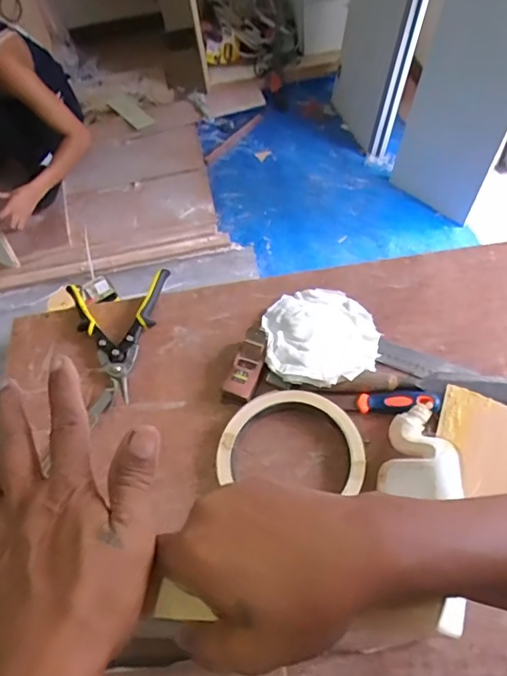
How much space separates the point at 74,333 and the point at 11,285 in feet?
4.047

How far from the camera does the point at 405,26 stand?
219.2 centimetres

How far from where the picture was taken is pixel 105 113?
2363 mm

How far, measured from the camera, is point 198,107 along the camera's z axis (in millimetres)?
2311

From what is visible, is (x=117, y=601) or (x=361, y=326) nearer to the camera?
(x=117, y=601)

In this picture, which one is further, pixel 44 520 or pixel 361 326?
pixel 361 326

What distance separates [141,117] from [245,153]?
52.2 centimetres

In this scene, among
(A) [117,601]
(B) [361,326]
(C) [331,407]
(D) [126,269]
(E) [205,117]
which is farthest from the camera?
(E) [205,117]

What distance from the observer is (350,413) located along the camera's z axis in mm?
702

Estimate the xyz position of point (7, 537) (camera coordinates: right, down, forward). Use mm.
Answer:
(-124, 101, 259)

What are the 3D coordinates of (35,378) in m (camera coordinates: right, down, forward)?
(-0.328, 0.061, 0.770)

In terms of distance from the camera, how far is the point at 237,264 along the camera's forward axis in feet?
6.400

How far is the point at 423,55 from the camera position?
2455mm

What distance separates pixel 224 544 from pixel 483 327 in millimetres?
622

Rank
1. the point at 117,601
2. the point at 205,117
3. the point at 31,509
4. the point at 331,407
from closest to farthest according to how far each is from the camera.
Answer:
the point at 117,601 < the point at 31,509 < the point at 331,407 < the point at 205,117

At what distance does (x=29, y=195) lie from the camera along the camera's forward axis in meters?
1.835

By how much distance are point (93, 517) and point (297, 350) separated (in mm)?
494

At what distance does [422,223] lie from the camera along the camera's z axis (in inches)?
73.73

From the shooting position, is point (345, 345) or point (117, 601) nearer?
point (117, 601)

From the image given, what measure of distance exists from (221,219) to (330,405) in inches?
58.05

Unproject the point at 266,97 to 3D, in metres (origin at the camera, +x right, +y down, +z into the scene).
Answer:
(0.060, -1.117, 2.376)

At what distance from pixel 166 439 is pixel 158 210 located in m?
1.441

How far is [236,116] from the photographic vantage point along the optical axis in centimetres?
236.0
